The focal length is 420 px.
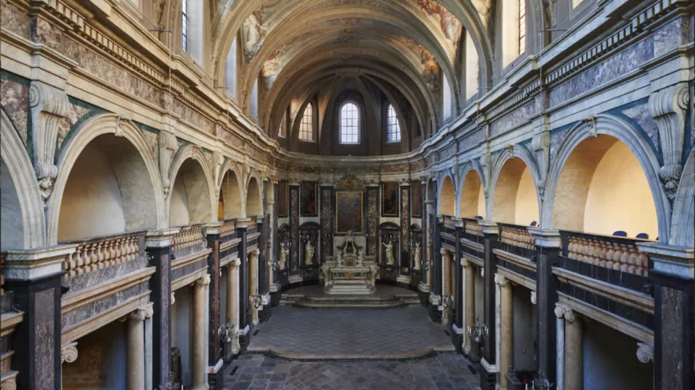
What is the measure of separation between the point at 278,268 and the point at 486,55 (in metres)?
14.3

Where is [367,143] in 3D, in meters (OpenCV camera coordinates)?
(1.25, -3.14, 25.83)

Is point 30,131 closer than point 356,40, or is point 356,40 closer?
point 30,131

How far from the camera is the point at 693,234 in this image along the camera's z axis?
4680mm

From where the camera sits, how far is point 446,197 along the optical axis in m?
17.7

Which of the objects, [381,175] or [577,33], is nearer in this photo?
[577,33]

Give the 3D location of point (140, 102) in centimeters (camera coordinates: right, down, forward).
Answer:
(-361, -161, 730)

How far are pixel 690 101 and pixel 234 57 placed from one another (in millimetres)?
12095

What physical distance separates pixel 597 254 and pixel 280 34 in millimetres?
13060

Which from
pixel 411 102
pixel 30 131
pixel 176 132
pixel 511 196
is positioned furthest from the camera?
pixel 411 102

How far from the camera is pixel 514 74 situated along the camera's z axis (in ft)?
30.6

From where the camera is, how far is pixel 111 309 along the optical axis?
21.9ft

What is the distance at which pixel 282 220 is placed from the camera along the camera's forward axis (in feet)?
75.5

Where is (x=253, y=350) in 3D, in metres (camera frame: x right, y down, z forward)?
(-3.26, 5.40, 14.57)

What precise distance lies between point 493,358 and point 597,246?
19.7ft

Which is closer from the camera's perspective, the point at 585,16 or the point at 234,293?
the point at 585,16

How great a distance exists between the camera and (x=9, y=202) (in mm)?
4613

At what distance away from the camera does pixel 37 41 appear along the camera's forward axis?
189 inches

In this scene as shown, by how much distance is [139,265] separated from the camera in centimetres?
769

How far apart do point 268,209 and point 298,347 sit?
689cm

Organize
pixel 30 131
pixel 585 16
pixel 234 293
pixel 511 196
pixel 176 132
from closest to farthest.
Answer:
pixel 30 131 → pixel 585 16 → pixel 176 132 → pixel 511 196 → pixel 234 293

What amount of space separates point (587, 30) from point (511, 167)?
497 cm

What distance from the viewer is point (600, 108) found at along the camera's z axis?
661 centimetres
